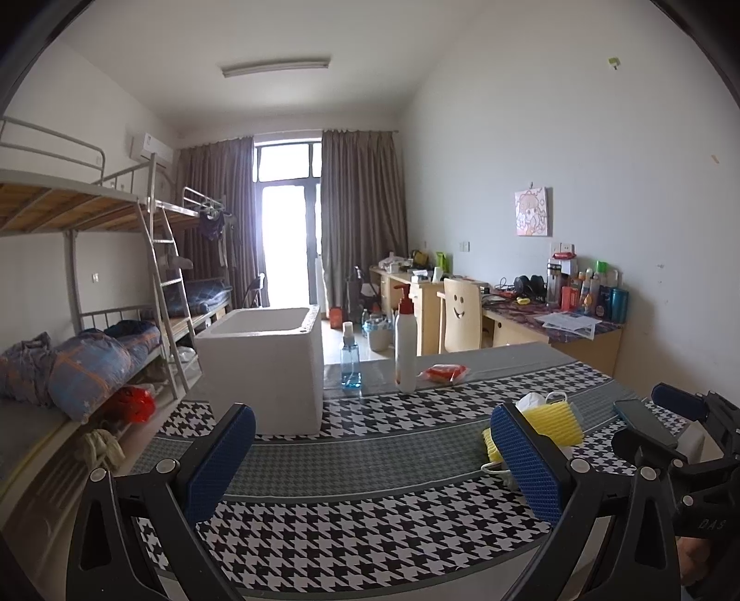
Point (423, 433) has a depth from the camera of 1.3 ft.
Of point (173, 320) and point (362, 155), nearest the camera position is point (173, 320).
The depth of point (301, 136) is 10.8 ft.
